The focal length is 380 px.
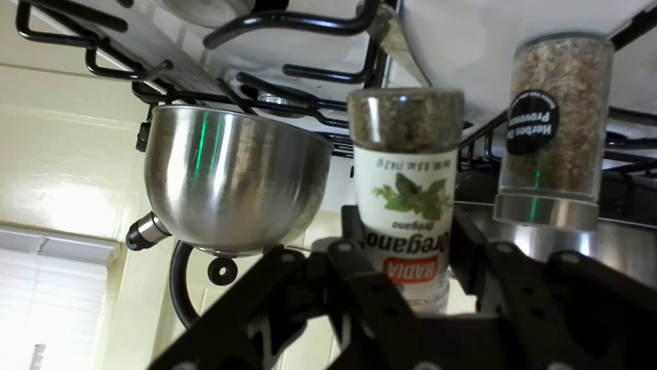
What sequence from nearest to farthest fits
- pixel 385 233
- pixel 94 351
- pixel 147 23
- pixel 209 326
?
pixel 209 326, pixel 385 233, pixel 147 23, pixel 94 351

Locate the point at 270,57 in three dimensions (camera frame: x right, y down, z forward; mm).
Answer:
(-49, -104, 306)

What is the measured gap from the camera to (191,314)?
0.411m

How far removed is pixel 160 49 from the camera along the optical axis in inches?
12.97

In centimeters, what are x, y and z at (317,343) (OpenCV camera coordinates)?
(-2.9, 32.8, 79.0)

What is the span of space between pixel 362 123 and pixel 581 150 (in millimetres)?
107

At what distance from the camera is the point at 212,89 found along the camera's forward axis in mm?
409

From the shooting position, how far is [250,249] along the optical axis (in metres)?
0.376

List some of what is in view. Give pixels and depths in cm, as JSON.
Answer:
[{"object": "spice bottle", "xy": [408, 180], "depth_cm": 13.1}]

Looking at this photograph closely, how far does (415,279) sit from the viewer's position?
0.139 metres

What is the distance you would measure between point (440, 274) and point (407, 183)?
39 mm

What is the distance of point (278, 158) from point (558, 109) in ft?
0.775

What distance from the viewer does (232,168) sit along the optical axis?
0.338 meters

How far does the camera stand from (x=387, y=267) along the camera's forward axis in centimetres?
14.0

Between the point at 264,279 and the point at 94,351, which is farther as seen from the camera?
the point at 94,351

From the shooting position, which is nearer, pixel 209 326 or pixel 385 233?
pixel 209 326

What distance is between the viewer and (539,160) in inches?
6.83

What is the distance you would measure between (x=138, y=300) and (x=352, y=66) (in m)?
0.641
